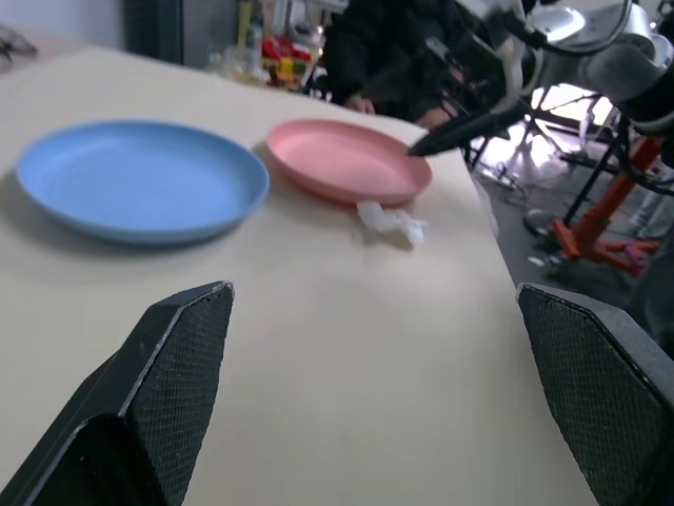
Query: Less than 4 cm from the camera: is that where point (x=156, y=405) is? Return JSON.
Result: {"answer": false}
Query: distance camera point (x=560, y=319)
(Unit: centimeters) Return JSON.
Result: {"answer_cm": 8.3}
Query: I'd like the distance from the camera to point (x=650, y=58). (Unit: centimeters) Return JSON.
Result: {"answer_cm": 33.4}
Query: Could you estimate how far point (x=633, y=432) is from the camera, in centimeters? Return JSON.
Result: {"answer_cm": 6.3}
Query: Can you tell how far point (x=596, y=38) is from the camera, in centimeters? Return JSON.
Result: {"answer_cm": 32.4}
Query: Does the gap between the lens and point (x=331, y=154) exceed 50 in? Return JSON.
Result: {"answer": false}
